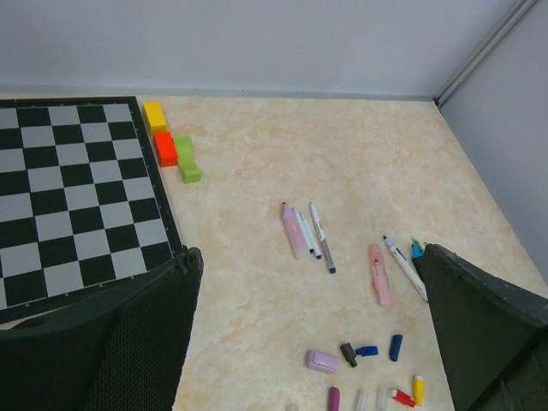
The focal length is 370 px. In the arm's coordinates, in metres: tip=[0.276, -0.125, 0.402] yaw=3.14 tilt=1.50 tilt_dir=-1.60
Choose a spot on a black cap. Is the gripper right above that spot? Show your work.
Black cap: at (348, 351)
Where the gripper would land: (198, 395)
Offset right in the picture ≈ 0.198 m
Offset up in the picture ≈ 0.068 m
Picture right, in the arm's axes = (cos(yaw), sin(yaw)) = (cos(3.14), sin(3.14)) = (-1.000, 0.002)
Picture up, in the arm's axes = (-sin(yaw), cos(yaw)) = (-0.002, -1.000)
Move = offset right * picture right + offset up * picture up = 0.198 * (-1.000, 0.002) + 0.068 * (-0.002, -1.000) = (-0.198, -0.068) m
Target = tip + move = (0.276, -0.125) + (-0.198, -0.068) = (0.078, -0.193) m
Length of the move = sqrt((-0.198)^2 + (-0.068)^2) = 0.209 m
Lined up (within 0.02 m)? 0.209 >= 0.02, so no
